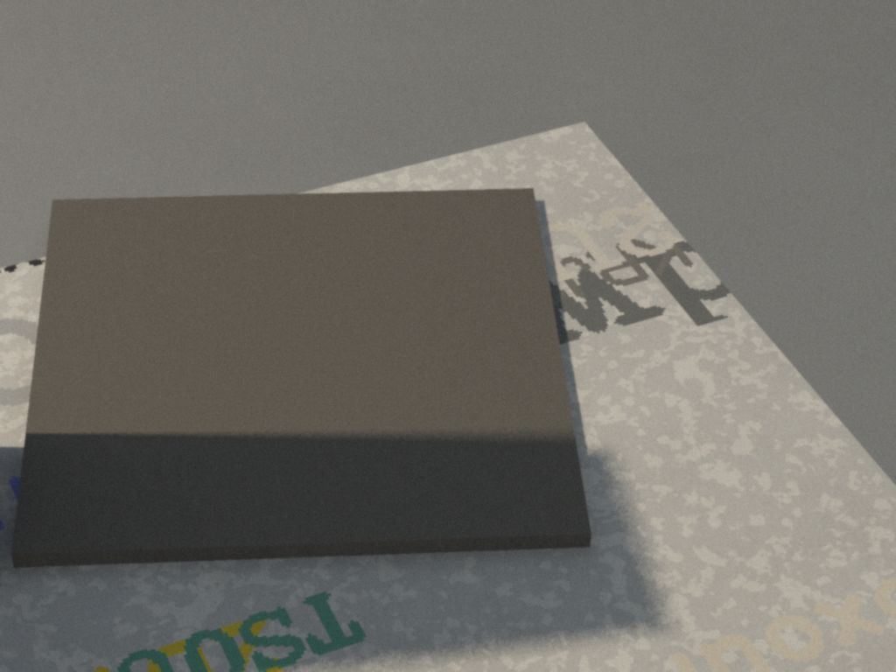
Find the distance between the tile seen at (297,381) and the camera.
Roughly 42.7cm.

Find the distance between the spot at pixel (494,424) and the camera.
Roughly 41.8cm.

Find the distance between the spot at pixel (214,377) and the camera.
Roughly 42.7cm.

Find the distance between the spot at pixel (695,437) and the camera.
Roughly 42.2cm.

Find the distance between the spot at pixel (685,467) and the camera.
Roughly 41.6cm.

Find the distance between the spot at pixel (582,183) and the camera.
Roughly 48.5cm.

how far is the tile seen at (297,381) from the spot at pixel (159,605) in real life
Roughly 6.1cm.

